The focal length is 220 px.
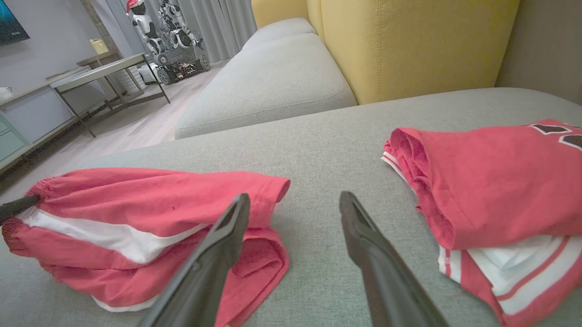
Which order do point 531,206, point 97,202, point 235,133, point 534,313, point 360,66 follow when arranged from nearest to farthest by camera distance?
point 534,313 → point 531,206 → point 97,202 → point 235,133 → point 360,66

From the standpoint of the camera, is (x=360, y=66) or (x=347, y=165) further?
(x=360, y=66)

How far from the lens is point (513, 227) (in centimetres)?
15.5

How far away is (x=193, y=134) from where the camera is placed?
66.0 cm

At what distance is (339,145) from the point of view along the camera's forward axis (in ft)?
1.046

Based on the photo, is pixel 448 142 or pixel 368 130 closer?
pixel 448 142

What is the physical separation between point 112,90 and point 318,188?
326.0 cm

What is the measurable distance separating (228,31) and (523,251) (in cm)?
404.8

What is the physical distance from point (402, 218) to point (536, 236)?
0.309 feet

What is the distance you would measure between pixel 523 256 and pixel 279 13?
3.008 meters

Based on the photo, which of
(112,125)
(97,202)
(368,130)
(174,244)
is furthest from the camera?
(112,125)

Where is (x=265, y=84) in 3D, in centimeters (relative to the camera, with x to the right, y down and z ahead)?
(-7.9, -30.2, 69.1)

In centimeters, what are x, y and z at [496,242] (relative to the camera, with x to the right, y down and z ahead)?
(14.7, 4.3, 15.5)

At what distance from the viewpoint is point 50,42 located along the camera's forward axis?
217.0 cm

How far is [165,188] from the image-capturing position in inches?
9.04

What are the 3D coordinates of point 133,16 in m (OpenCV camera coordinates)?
(-2.133, -2.260, 2.919)

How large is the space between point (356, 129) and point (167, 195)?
27.4cm

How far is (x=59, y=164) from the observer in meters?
1.644

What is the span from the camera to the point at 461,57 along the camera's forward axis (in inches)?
18.60

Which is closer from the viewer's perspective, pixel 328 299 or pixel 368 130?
pixel 328 299

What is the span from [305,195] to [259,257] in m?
0.087

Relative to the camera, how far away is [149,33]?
3014 millimetres

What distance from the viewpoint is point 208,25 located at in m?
3.234
